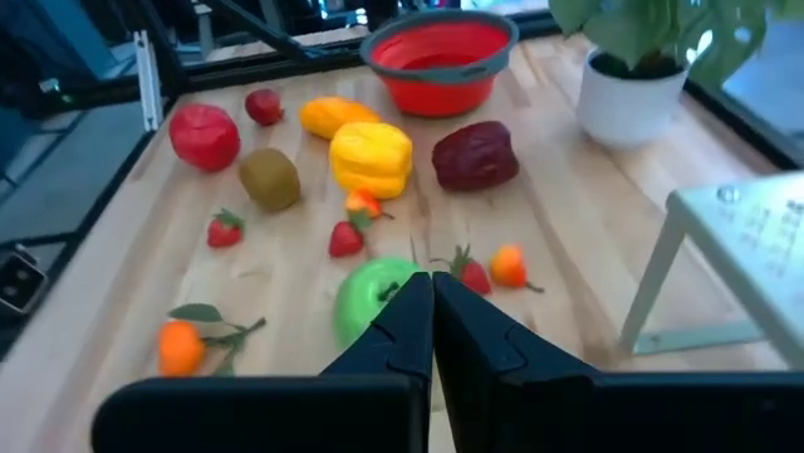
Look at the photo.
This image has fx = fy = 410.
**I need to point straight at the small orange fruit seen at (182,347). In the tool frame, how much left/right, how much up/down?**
Left by 16.9 cm, down by 13.2 cm

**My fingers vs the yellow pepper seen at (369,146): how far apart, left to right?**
Left by 4.1 cm

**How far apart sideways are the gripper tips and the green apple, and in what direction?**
Left by 3.3 cm

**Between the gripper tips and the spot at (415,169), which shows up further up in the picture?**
The spot at (415,169)

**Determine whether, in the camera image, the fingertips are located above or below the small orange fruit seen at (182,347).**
Above

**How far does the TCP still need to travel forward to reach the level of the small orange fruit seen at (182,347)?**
15.0 cm

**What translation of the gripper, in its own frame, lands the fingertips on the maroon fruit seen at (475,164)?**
Right by 6.0 cm, down by 2.7 cm, forward by 28.7 cm

